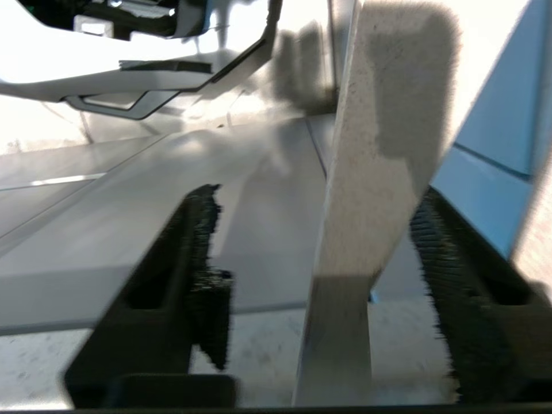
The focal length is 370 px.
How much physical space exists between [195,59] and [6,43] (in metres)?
0.296

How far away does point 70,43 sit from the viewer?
0.592 meters

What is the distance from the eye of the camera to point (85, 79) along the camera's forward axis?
62.2cm

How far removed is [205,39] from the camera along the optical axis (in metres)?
0.616

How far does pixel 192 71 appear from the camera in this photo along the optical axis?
25.01 inches

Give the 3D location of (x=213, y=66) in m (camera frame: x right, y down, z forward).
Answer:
(-0.107, -0.239, 0.631)

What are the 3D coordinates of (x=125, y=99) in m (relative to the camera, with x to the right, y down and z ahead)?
(-0.278, -0.199, 0.681)

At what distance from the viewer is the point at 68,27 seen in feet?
1.953

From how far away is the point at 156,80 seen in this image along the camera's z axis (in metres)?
0.645

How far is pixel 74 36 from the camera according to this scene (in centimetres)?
58.8

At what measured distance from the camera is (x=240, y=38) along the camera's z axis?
1.987ft

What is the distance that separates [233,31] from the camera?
602 millimetres

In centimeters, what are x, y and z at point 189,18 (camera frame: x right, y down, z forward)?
(-14.2, -30.9, 60.2)
